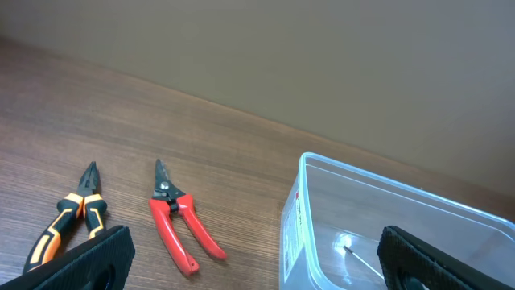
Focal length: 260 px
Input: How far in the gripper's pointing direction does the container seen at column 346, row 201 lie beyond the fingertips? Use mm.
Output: 210 millimetres
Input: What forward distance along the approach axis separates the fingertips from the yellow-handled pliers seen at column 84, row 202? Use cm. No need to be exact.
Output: 14 centimetres
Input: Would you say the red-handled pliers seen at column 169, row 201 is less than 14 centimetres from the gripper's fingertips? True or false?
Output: false
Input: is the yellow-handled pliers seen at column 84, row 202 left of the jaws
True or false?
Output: true
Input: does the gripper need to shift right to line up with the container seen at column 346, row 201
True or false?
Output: true
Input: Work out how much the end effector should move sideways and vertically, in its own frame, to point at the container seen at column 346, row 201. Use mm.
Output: right by 118 millimetres and down by 149 millimetres
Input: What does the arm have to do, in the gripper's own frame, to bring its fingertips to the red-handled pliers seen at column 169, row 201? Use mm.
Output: left by 104 millimetres, down by 122 millimetres and forward by 175 millimetres
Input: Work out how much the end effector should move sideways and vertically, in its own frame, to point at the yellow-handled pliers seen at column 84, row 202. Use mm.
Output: left by 174 millimetres and down by 93 millimetres
